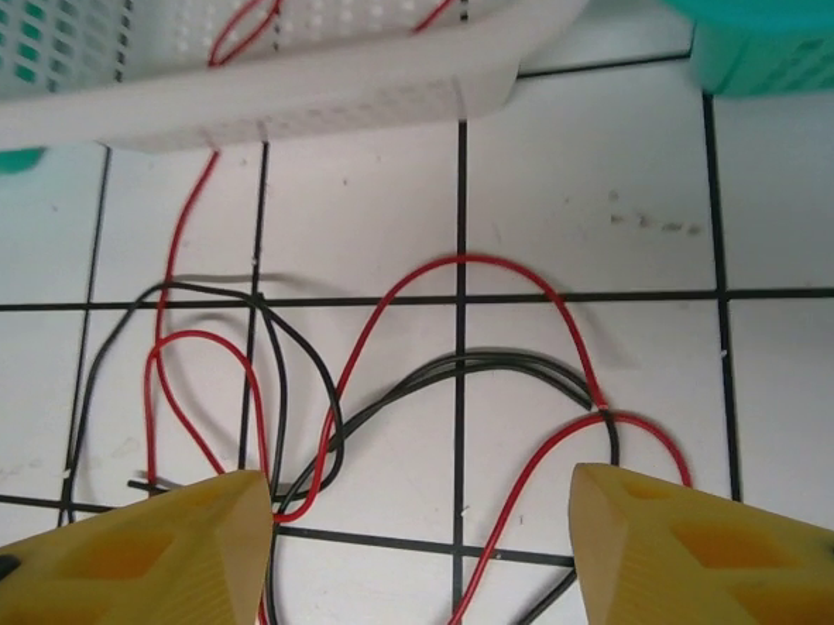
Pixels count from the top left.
Input: Toward which side of the frame must the white basket at (83, 43) be moved to get to the teal basket at (774, 28)? Say left or right.
Output: right
Input: Should the gripper move down or up in the image to stay away from the teal basket at (774, 28)?
Output: down
Input: If a person carried the white basket at (83, 43) to the teal basket at (774, 28), would they be moving it farther from the camera or closer to the camera?
Output: closer
